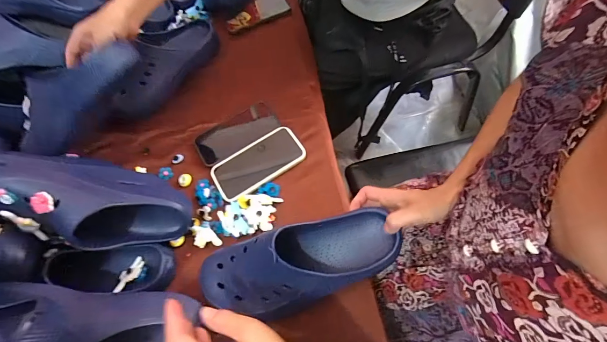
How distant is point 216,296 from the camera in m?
0.425

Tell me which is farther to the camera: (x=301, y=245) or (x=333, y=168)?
(x=333, y=168)

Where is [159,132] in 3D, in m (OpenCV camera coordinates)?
(-0.307, -0.083, 0.639)

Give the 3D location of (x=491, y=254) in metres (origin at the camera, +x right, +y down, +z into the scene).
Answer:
(0.187, 0.083, 0.299)

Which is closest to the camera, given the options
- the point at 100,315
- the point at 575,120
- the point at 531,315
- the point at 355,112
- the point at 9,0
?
the point at 575,120

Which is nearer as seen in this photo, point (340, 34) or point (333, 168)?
point (333, 168)

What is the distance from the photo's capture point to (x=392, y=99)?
939 millimetres

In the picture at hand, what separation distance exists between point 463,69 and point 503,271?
2.478ft

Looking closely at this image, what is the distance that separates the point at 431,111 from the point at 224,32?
103.0cm

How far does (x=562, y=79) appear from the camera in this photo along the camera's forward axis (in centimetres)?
22.7

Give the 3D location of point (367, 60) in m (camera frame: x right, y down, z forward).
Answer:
(0.167, -0.287, 0.780)

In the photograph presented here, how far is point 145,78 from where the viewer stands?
624mm

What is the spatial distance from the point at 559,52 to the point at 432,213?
0.693ft

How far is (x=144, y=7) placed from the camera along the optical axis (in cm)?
51.8

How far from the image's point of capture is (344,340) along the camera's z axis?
1.448 feet

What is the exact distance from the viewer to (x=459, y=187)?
1.281ft

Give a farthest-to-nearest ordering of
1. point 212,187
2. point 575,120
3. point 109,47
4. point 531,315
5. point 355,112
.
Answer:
1. point 355,112
2. point 212,187
3. point 109,47
4. point 531,315
5. point 575,120

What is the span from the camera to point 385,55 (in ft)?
2.550

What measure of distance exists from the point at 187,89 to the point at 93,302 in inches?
17.94

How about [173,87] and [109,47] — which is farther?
[173,87]

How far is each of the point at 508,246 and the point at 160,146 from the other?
600mm

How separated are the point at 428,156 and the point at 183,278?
1.995 ft

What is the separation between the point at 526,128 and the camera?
257mm
